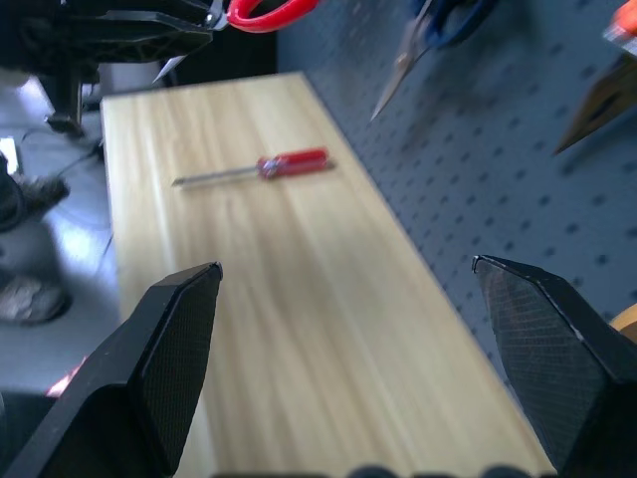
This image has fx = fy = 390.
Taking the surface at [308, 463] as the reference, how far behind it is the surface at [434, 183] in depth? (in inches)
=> 2.5 inches
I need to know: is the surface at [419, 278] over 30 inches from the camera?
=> No
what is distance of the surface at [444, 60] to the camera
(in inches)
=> 11.5 inches
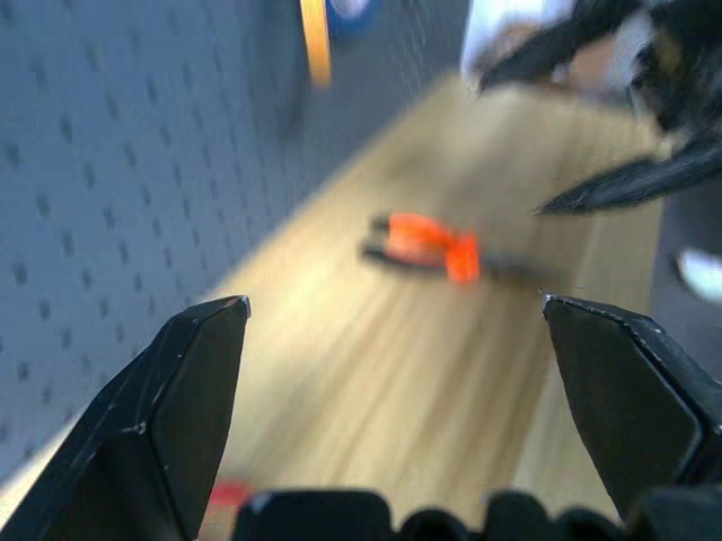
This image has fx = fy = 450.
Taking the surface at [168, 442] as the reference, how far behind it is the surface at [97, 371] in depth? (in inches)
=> 7.7 inches
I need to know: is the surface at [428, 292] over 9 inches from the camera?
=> Yes
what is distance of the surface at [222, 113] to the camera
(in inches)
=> 10.6 inches
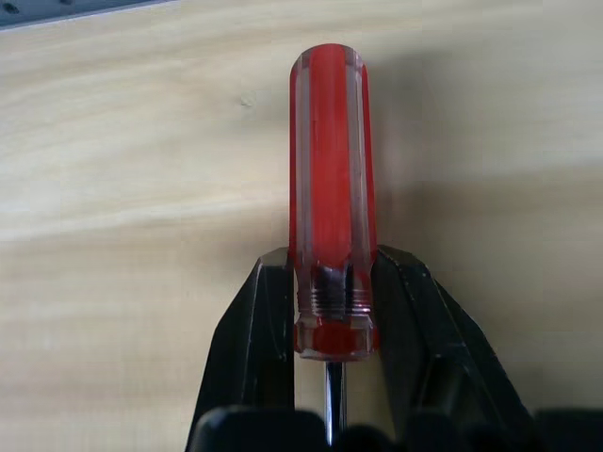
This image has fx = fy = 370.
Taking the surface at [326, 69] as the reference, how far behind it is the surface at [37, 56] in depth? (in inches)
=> 2.7 inches
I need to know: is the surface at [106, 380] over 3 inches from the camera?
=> Yes
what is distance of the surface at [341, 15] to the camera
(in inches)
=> 6.1 inches
